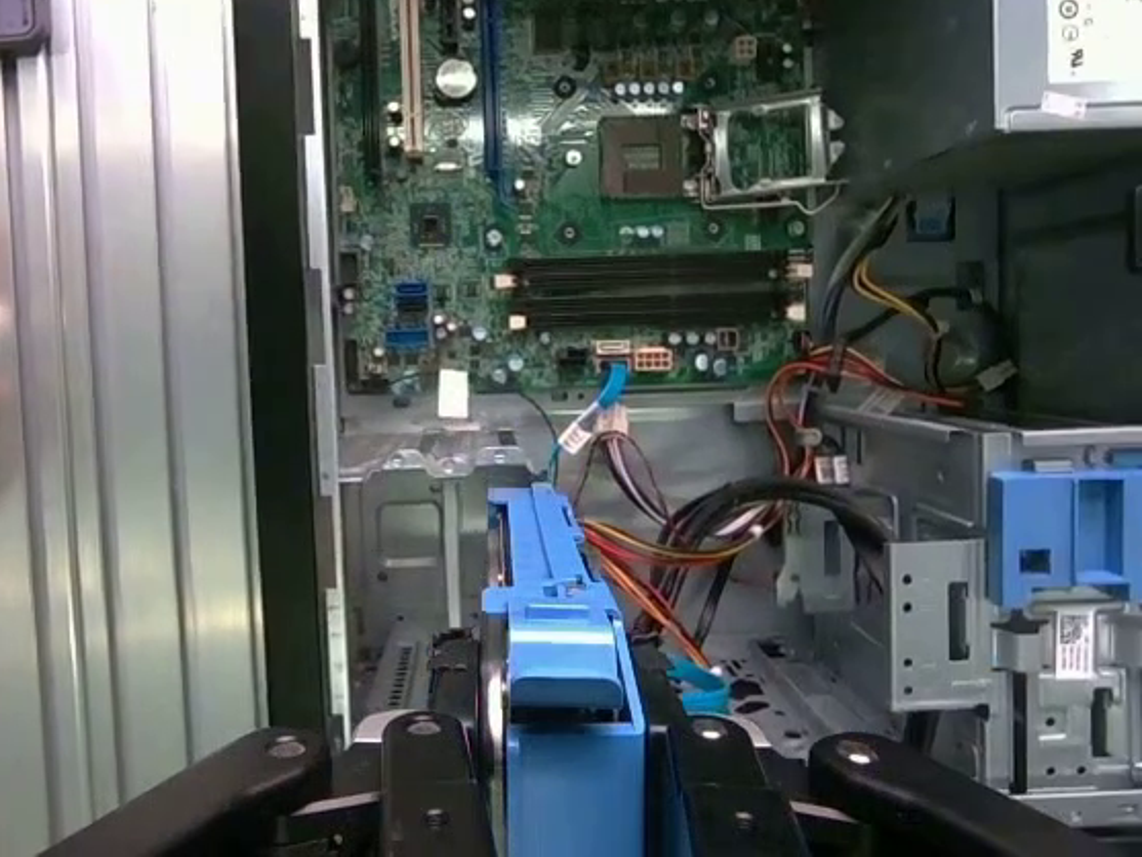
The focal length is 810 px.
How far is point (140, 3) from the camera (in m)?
0.43
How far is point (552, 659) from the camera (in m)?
0.12
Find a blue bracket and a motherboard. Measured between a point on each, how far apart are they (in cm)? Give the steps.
Blue bracket: at (1063, 529), depth ≈ 27.2 cm
Motherboard: at (571, 109), depth ≈ 41.5 cm
Gap across the image ≈ 24.2 cm
Depth gap = 41.5 − 27.2 = 14.3 cm
Total distance = √(gap across the image² + depth gap²) = √(24.2² + 14.3²) = 28.1 cm
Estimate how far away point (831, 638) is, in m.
0.41
